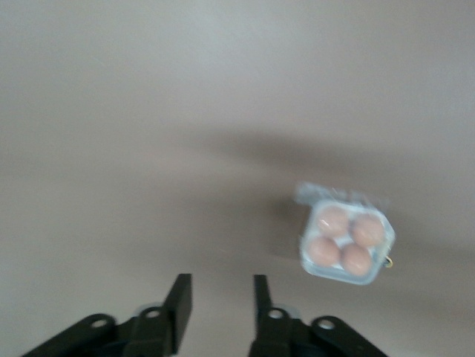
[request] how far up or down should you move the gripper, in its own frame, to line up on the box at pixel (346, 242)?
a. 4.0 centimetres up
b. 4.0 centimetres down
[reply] b
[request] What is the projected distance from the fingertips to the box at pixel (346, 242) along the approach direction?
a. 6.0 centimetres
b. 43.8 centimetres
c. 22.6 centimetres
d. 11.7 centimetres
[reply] c
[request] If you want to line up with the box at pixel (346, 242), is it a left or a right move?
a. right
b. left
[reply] a
